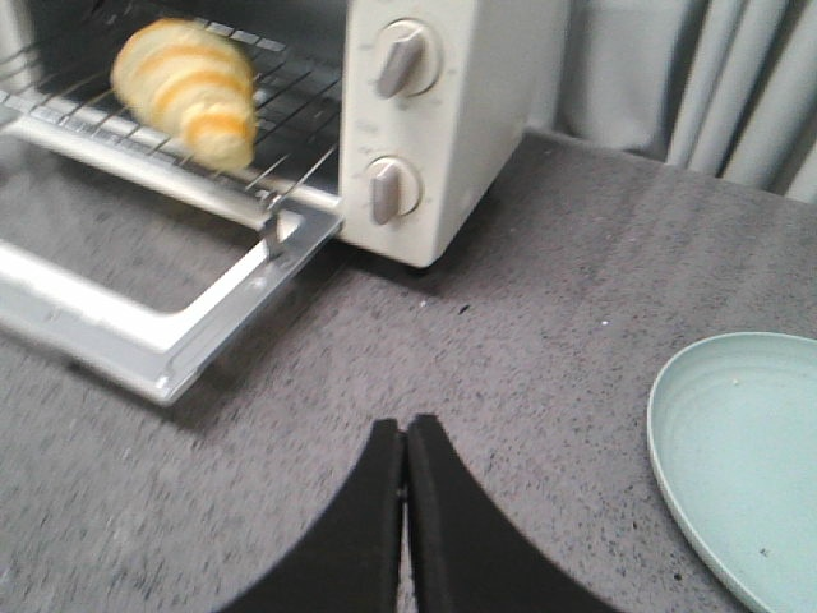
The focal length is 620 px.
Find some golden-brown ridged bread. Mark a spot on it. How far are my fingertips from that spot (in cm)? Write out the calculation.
Where the fingertips would meet: at (417, 462), depth ≈ 11.7 cm
Golden-brown ridged bread: at (180, 75), depth ≈ 36.3 cm
Forward = object depth − fingertip depth = 36.3 − 11.7 = 24.6 cm
Right of the fingertips ≈ -13.5 cm
Down from the fingertips ≈ -15.7 cm
Distance = √(forward² + right² + down²) = √(24.6² + (-13.5)² + (-15.7)²) = 32.2 cm
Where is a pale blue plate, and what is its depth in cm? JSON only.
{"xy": [733, 401], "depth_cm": 36.1}
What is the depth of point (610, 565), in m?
0.28
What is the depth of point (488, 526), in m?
0.08
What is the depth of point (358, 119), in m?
0.34
